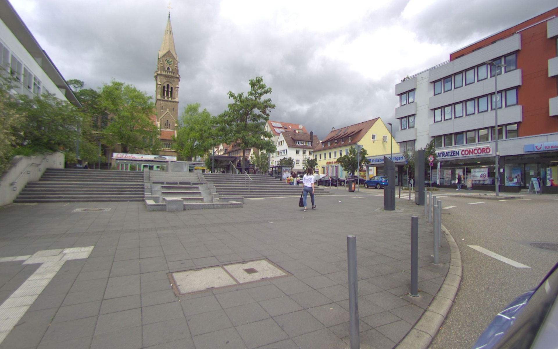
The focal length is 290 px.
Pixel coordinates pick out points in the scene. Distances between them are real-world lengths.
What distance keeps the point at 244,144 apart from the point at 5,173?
13.5m

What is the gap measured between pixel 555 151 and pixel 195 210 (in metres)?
31.1

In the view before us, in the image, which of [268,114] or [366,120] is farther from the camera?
[366,120]

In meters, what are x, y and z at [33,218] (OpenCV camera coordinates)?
(-7.27, 1.38, 8.68)

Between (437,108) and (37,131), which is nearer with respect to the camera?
(37,131)

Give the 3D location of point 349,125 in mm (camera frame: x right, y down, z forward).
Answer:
(17162, -10105, 66861)

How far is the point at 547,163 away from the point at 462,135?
30.9 ft

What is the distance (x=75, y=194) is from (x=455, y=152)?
3547 cm

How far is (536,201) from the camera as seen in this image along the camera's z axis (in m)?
15.4

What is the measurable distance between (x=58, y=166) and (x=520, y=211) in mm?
25874

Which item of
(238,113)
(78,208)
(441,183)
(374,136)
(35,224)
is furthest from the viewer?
(374,136)

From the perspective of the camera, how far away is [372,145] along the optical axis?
188 feet

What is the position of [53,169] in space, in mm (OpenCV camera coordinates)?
(-13069, -118, 16986)

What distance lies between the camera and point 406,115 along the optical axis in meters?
43.5

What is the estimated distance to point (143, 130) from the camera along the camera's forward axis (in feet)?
218

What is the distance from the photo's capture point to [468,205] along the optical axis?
13973 millimetres

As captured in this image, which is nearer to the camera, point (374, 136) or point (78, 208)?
point (78, 208)

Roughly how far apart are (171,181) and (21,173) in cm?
728

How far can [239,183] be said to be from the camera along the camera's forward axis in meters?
19.8

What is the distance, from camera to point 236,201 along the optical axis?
13.1 meters

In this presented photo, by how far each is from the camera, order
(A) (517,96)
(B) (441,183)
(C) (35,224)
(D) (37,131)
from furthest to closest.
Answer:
(B) (441,183) → (A) (517,96) → (D) (37,131) → (C) (35,224)

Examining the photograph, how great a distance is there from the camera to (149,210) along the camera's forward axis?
422 inches

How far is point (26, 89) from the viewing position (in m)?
28.2
